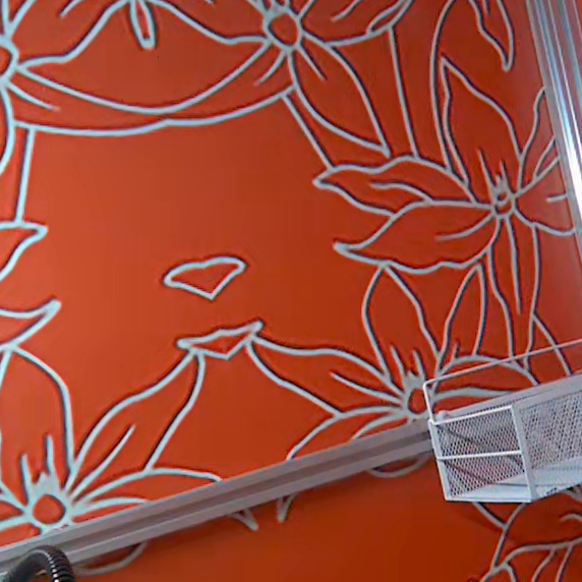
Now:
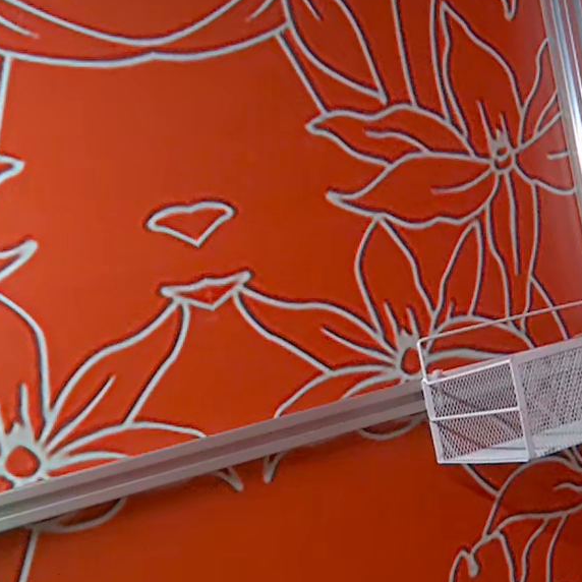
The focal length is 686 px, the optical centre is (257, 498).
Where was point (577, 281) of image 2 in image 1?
[578, 319]
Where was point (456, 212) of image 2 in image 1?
[458, 256]
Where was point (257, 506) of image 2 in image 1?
[272, 545]
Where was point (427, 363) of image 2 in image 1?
[433, 403]
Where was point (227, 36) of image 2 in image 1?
[237, 100]
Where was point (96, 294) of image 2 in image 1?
[116, 348]
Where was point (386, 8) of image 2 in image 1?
[387, 66]
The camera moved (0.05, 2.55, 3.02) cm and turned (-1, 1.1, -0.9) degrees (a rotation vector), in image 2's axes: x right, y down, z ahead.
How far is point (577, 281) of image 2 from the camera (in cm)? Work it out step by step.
Match in image 1: (578, 319)
Lens distortion: small, but non-square pixels can throw off triangulation
Depth ~ 81.3 cm
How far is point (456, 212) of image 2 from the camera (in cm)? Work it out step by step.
Match in image 1: (458, 256)
Lens distortion: small, but non-square pixels can throw off triangulation
Depth ~ 75.5 cm
